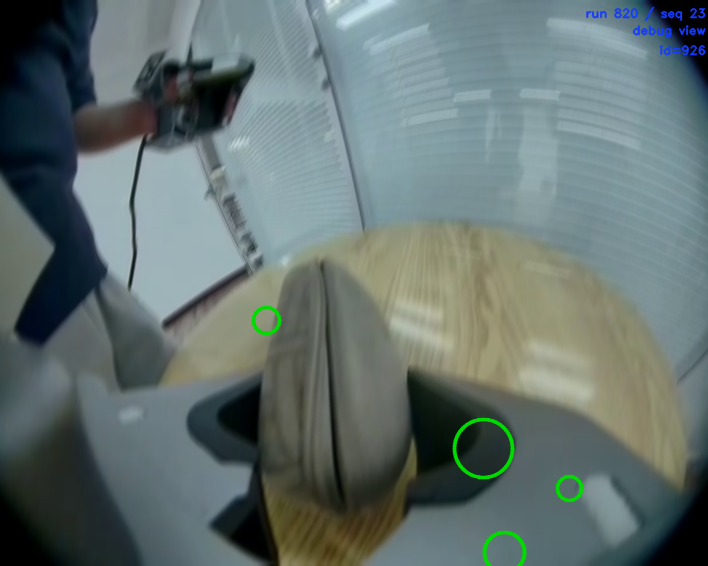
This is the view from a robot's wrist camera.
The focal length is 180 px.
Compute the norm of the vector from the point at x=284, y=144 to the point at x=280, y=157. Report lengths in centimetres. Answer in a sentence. It's about 7.2 centimetres.
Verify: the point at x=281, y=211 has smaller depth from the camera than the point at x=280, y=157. no
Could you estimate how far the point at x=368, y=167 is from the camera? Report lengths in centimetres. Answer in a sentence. The depth is 42.6 centimetres.
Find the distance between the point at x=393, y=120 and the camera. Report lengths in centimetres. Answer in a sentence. That's 31.7 centimetres.
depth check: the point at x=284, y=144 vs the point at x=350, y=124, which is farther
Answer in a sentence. The point at x=284, y=144 is the more distant one.
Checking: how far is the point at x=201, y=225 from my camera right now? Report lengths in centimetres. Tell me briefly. Looks like 170.8 centimetres.
